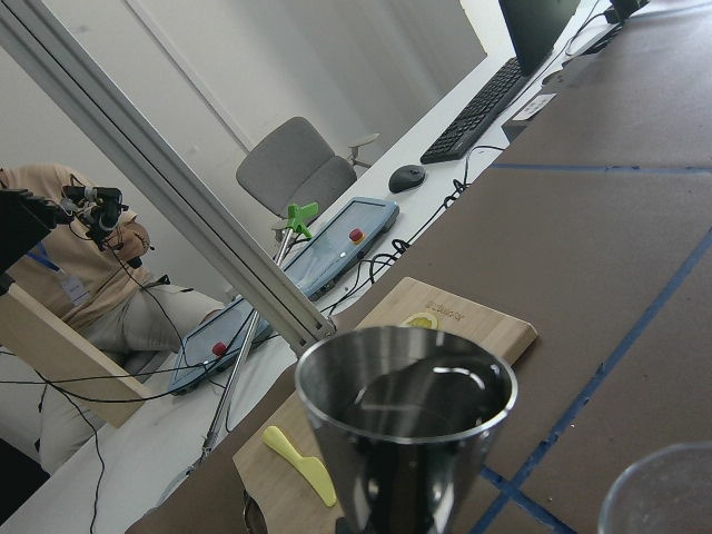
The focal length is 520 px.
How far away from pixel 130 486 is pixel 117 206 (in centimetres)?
61.9

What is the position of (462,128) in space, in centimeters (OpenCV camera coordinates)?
(25.8, -34.5, 126.3)

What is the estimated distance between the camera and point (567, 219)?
2.043 feet

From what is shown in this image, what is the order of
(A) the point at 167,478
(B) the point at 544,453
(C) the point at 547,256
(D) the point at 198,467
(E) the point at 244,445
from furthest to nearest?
(A) the point at 167,478, (D) the point at 198,467, (E) the point at 244,445, (C) the point at 547,256, (B) the point at 544,453

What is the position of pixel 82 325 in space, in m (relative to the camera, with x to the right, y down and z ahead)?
(-0.832, 0.169, 1.572)

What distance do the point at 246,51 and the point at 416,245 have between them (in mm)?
2141

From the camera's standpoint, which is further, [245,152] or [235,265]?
[245,152]

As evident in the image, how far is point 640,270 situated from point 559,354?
116 mm

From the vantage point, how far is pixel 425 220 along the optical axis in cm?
107.9

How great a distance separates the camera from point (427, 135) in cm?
143.6

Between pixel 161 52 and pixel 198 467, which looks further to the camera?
pixel 161 52

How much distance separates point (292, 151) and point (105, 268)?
968 mm

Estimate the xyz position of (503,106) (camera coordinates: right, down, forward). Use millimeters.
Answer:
(354, -395, 1247)

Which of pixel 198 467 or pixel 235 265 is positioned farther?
pixel 198 467

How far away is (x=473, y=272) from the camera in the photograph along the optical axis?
0.660 m

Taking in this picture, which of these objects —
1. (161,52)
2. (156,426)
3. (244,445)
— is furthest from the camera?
(161,52)

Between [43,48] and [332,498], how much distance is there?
545 mm

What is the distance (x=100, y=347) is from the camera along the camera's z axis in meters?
1.587

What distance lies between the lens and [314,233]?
4.440ft

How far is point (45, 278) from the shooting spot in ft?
4.980

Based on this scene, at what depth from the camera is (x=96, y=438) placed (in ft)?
4.221

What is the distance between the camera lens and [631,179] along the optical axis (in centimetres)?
60.6

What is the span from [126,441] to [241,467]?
684mm
